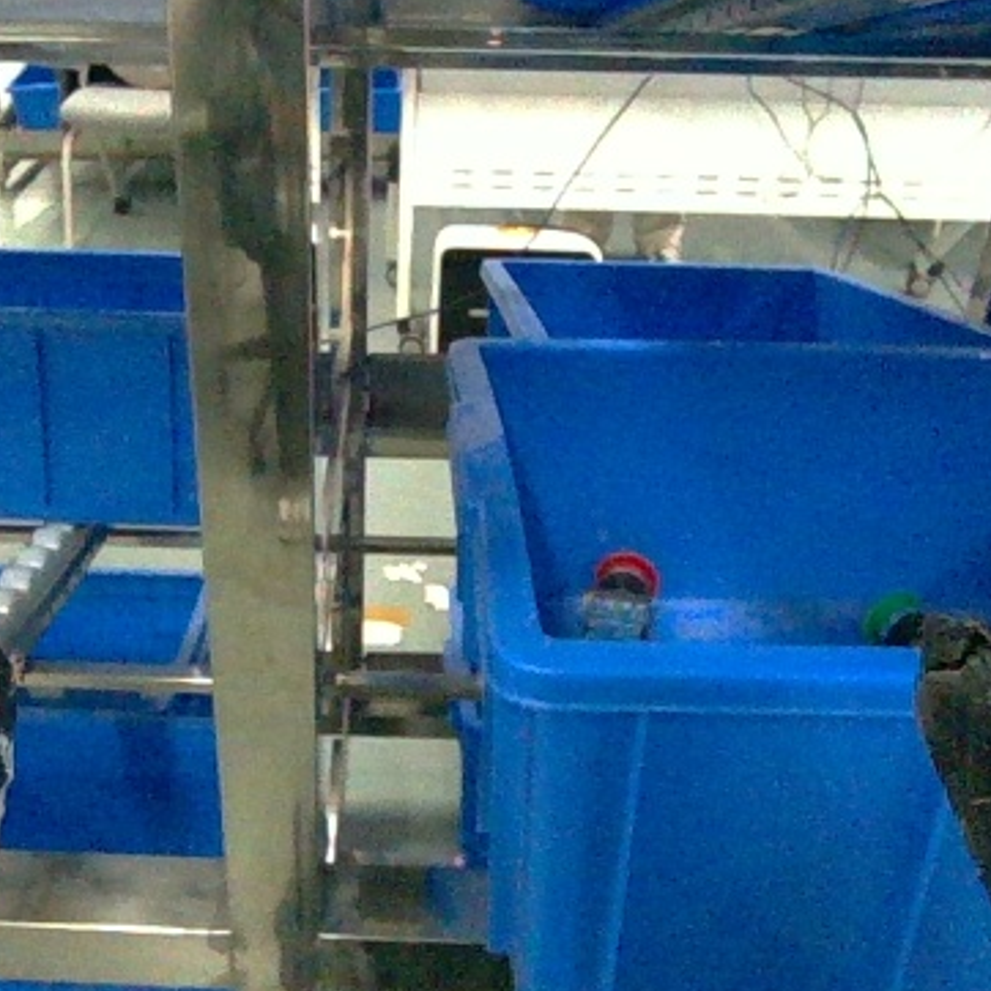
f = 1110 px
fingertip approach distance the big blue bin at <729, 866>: 16.4cm
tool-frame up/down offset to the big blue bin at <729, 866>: down: 24.6cm
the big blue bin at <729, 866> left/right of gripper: right
